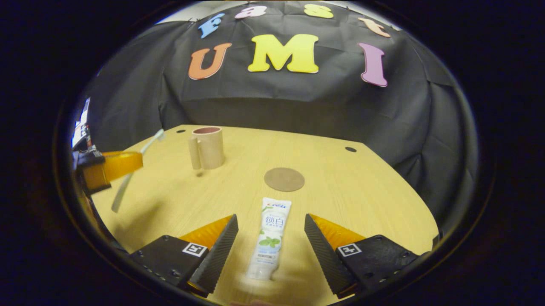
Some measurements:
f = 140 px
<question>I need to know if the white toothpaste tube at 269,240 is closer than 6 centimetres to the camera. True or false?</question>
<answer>false</answer>
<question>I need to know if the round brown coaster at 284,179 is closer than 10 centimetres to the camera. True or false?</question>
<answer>false</answer>
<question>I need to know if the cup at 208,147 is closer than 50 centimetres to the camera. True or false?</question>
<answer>true</answer>
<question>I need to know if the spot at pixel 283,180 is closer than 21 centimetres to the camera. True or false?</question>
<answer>false</answer>
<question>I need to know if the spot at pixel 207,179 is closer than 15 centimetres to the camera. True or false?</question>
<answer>false</answer>
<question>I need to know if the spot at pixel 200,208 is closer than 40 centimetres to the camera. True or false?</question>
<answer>true</answer>
